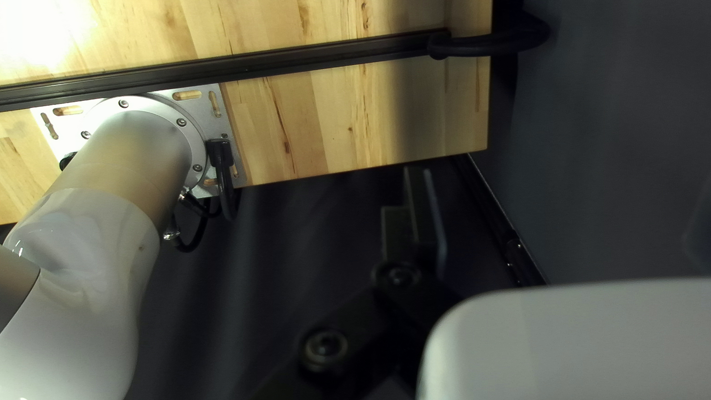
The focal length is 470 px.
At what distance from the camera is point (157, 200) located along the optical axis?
0.390 meters

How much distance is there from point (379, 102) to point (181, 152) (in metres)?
0.209

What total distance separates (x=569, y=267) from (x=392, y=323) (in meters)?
0.510

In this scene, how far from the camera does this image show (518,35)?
435mm

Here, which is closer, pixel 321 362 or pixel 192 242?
pixel 321 362

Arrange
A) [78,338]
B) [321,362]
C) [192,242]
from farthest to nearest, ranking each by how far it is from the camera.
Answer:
[192,242]
[78,338]
[321,362]

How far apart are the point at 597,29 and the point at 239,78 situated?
1.114 ft

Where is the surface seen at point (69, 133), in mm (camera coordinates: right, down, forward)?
(-293, -68, 490)

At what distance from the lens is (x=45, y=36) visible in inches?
17.40

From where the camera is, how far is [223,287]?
0.711 meters

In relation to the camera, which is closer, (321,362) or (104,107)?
(321,362)

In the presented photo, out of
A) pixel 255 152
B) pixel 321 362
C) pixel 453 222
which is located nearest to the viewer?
pixel 321 362

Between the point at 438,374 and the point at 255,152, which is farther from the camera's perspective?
the point at 255,152

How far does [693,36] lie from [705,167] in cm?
9.2

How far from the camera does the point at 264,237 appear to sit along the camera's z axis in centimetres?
77.6

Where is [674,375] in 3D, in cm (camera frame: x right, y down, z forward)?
(4.3, 2.4, 6.3)

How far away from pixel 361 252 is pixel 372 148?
239mm

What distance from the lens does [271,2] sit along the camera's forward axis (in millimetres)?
442

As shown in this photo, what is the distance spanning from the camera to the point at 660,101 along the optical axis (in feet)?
1.172

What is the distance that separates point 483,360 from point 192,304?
2.263 ft

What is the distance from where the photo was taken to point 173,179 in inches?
16.78

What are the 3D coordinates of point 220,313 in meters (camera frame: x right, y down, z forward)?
(-0.192, 0.162, 0.679)

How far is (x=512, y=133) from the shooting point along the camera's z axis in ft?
2.063
